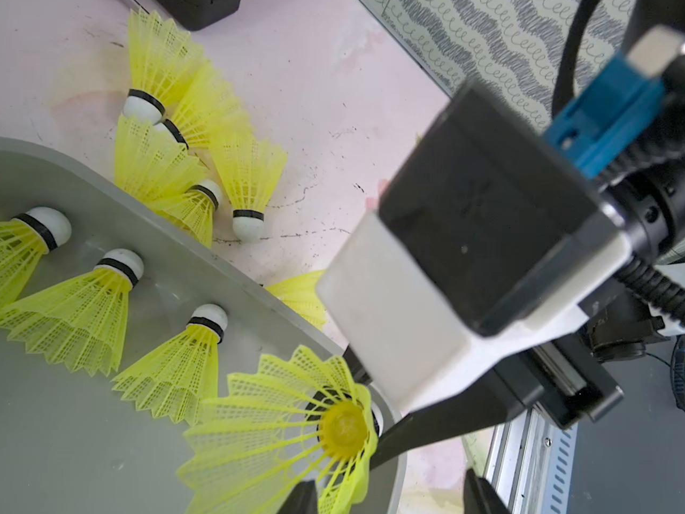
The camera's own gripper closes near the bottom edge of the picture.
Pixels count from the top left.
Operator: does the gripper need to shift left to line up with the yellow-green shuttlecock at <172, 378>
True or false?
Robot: true
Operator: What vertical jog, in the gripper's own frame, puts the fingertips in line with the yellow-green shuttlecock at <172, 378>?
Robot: down: 0.054 m
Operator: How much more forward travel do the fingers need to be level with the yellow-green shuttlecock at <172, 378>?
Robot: 0.116 m
